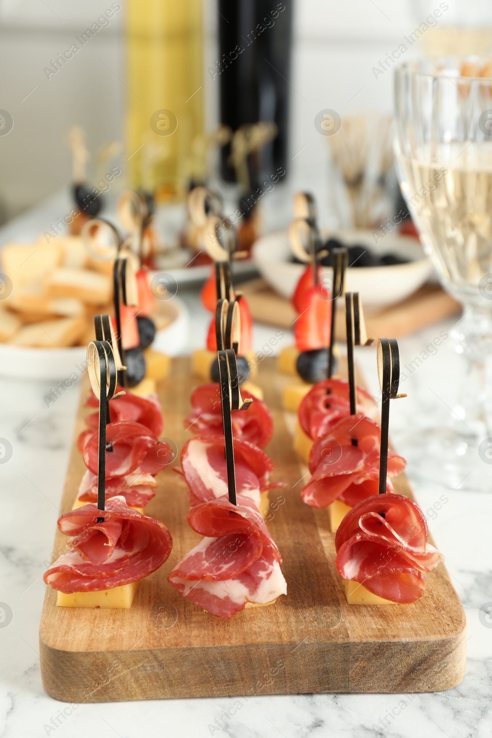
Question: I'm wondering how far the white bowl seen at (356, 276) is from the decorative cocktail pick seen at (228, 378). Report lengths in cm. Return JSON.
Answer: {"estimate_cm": 27.4}

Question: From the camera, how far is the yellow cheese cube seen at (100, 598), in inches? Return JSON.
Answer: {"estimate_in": 15.2}

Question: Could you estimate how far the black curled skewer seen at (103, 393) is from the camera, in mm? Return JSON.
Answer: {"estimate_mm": 389}

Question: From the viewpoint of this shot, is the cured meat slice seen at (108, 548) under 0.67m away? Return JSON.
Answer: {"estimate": true}

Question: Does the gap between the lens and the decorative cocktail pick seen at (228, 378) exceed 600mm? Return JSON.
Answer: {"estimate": false}

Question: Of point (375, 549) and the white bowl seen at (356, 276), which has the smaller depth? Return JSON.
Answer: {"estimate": "point (375, 549)"}

